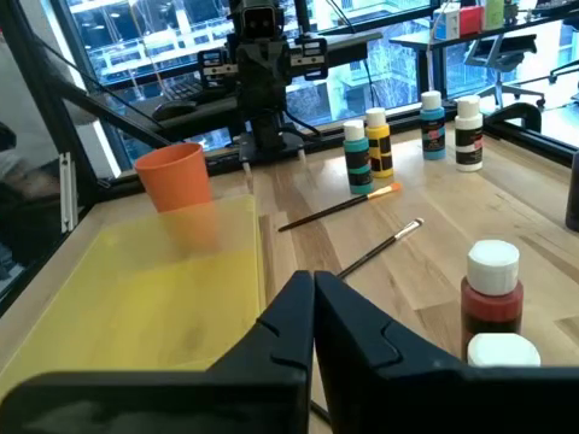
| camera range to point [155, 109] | 43.7 inches. |
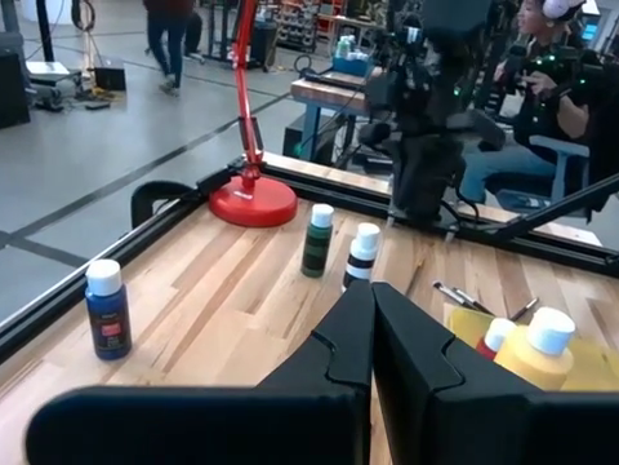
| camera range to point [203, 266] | 22.8 inches. |
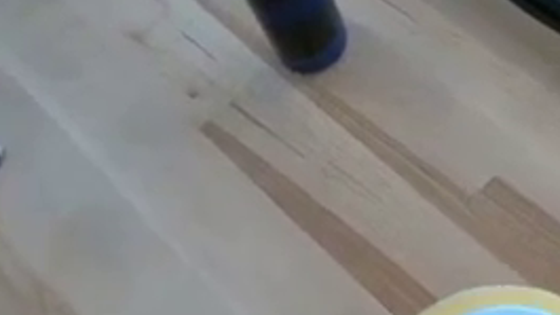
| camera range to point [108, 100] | 14.2 inches. |
